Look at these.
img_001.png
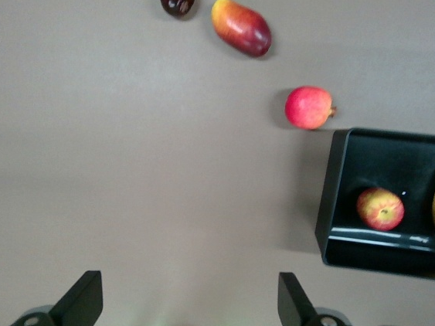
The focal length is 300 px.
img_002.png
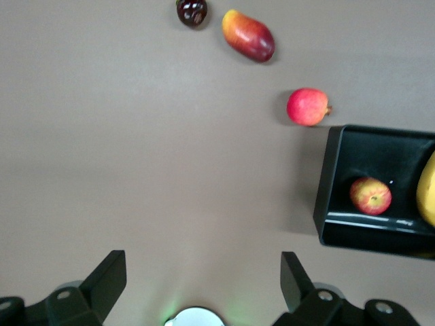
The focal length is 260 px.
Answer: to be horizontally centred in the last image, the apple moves left.
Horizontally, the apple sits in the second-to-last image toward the right.
